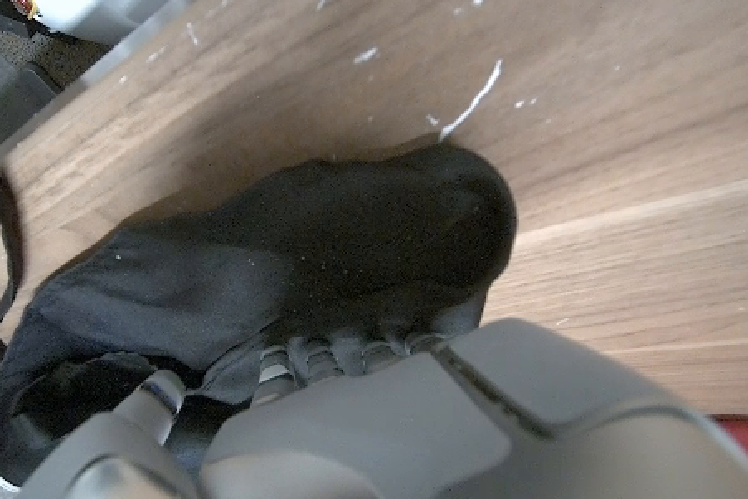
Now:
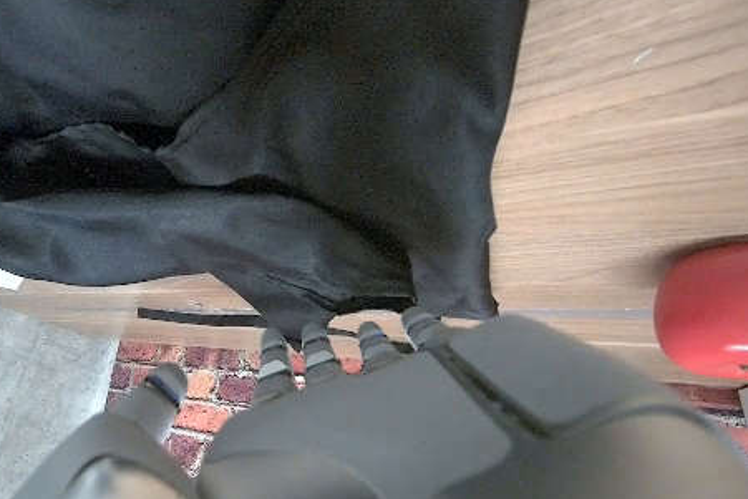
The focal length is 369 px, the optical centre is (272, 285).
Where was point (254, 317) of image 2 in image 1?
hidden
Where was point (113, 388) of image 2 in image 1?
out of view
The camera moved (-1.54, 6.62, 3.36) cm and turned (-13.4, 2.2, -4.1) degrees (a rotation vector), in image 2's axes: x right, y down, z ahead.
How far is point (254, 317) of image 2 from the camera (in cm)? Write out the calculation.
Match in image 1: hidden, so can't triangulate
Depth by eye: about 56.5 cm
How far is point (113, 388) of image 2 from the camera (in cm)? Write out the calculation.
Match in image 1: out of view, so can't triangulate
Depth by eye: about 110.2 cm
